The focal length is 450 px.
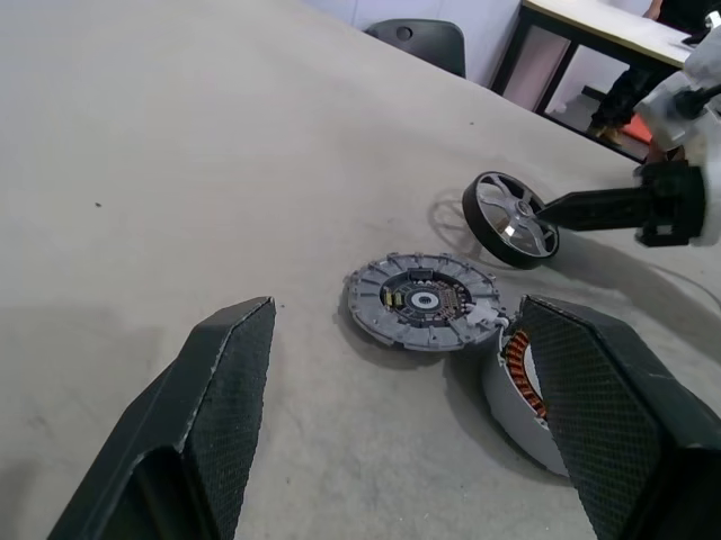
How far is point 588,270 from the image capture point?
0.355 metres

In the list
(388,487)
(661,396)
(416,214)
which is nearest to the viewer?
(661,396)

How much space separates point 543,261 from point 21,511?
0.322 m

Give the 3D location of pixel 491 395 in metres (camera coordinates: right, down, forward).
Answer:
(0.064, 0.061, 0.218)

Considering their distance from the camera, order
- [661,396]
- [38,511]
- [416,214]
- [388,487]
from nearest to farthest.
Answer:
[661,396]
[38,511]
[388,487]
[416,214]

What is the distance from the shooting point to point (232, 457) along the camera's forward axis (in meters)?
0.073

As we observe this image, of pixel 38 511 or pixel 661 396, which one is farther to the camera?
pixel 38 511

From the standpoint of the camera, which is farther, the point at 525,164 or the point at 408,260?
the point at 525,164

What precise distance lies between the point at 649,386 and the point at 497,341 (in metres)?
0.165

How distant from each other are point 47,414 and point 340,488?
0.117 meters

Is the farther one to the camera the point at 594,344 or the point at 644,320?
the point at 644,320

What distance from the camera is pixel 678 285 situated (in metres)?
0.373

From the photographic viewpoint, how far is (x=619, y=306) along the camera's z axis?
32.9 centimetres

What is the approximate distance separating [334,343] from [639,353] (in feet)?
0.571

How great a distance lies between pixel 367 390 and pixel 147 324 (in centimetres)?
11.0

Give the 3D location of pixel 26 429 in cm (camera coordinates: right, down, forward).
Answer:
(-12.4, 5.9, 16.1)

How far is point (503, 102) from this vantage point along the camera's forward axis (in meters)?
0.628

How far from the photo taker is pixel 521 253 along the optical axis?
316 millimetres

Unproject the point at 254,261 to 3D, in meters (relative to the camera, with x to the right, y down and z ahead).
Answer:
(-0.064, -0.006, 0.261)

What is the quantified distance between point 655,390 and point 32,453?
19.2 centimetres

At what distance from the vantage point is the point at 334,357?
0.226 metres

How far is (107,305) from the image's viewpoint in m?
0.210

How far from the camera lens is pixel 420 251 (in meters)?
0.318
